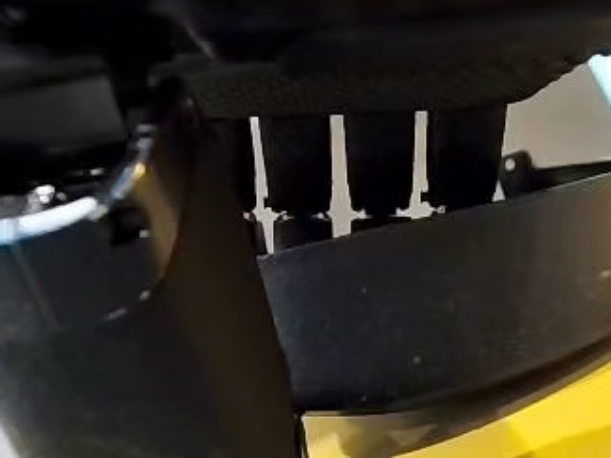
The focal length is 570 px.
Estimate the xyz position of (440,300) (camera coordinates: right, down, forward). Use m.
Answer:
(0.025, 0.013, 0.105)

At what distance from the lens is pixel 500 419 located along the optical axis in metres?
0.12

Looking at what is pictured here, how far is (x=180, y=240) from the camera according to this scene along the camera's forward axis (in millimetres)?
56

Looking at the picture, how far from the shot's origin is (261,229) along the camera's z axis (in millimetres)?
144

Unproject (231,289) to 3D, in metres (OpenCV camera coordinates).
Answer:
(-0.008, 0.007, 0.063)

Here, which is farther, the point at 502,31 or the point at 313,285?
the point at 313,285

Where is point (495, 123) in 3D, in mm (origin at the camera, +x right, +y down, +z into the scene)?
(40, -22, 120)

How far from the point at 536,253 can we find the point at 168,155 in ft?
0.25

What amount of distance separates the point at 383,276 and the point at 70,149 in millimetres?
61

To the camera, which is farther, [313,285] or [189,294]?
[313,285]

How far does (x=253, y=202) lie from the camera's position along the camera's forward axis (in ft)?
0.46

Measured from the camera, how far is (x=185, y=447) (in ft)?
0.20

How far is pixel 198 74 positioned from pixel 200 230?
0.02m

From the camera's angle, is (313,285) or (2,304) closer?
(2,304)

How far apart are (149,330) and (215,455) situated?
0.70 inches

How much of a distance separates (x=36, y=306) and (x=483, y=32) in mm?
50

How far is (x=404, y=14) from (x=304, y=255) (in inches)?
2.25

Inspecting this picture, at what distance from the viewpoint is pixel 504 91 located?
81mm

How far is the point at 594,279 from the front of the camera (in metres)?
0.11

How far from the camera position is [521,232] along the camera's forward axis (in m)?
0.10

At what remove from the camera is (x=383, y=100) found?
8.1cm
